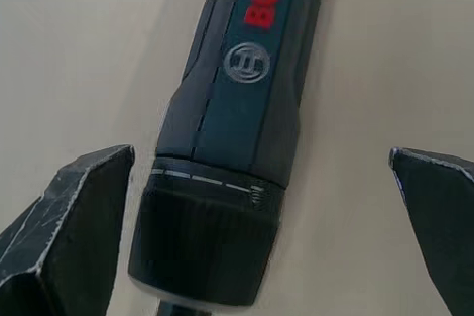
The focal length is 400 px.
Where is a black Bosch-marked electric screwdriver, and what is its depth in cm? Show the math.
Position in the image: (212, 198)
Opposite edges: (185, 71), (300, 97)
Apparent span = √((300 - 185)² + (97 - 71)²) = 118 px
Physical span ≈ 3.1 cm
Depth = focal length × physical span / apparent span = 400 × 3.1 / 118 = 10.5 cm
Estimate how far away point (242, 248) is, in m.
0.100
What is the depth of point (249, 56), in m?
0.105
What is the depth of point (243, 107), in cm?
10.1
